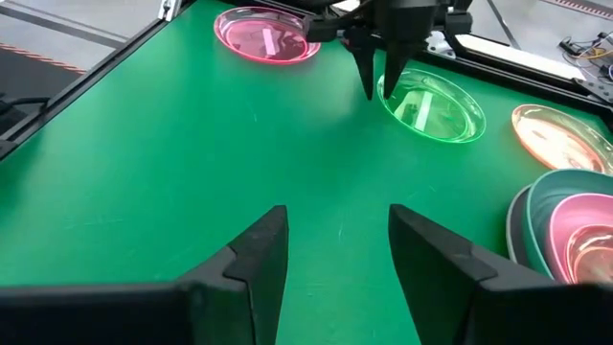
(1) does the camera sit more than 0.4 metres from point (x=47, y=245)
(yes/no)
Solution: No
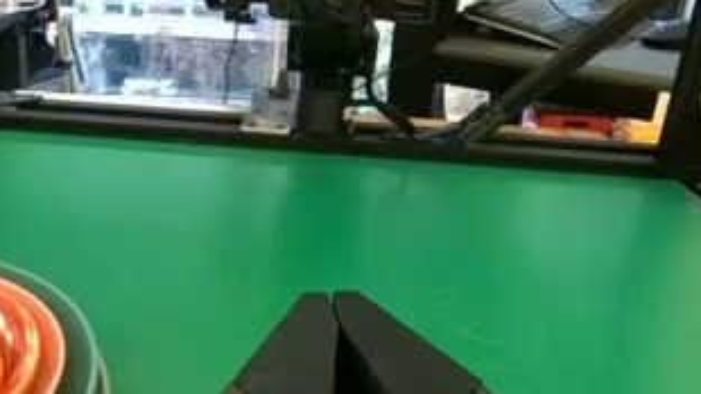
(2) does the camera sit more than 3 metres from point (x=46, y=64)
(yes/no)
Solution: No
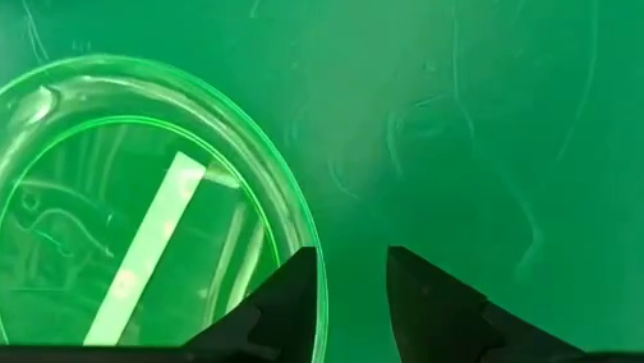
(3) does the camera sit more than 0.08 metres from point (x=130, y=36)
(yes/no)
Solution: Yes
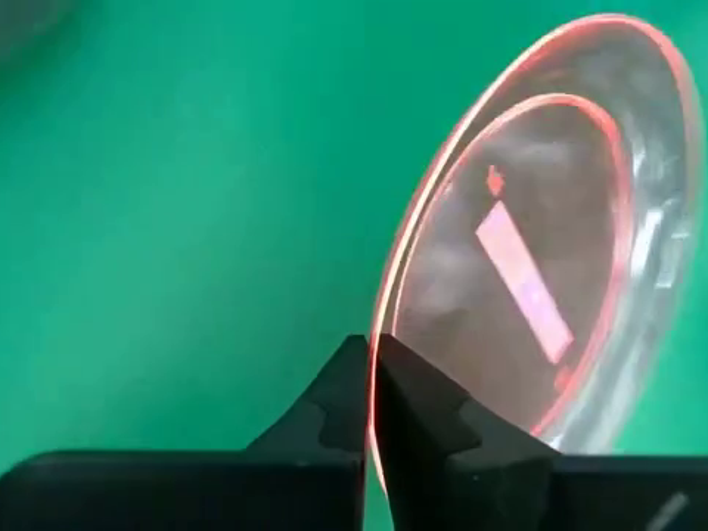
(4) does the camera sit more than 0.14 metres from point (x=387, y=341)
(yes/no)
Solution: No
